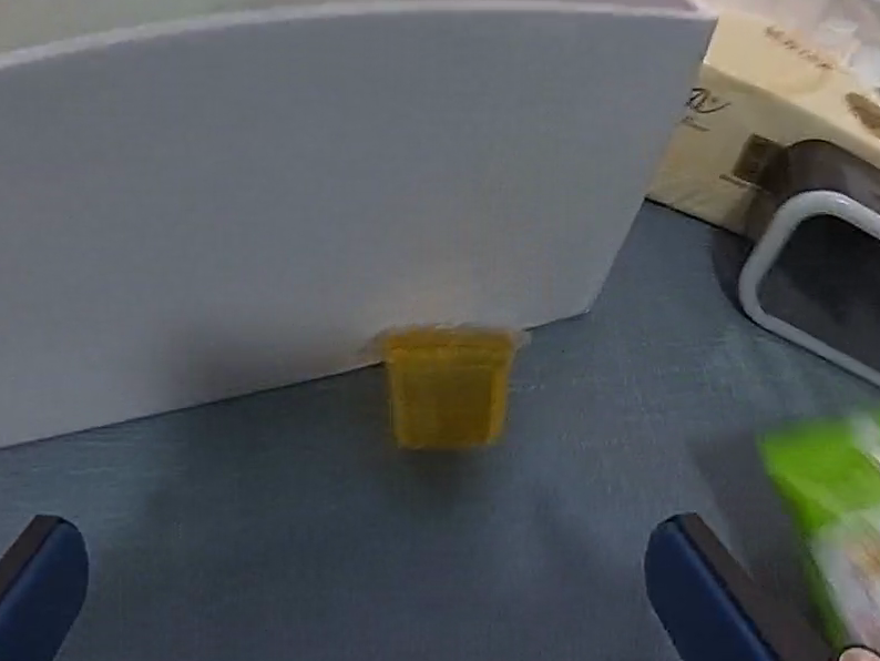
Q1. To hold on to the open white box at <115, 220> for as long as possible while panning, which way should the camera go, right or left?
A1. Left

Q2. Would a person facing the camera need to reach to their right to get the open white box at <115, 220>?
A2. Yes

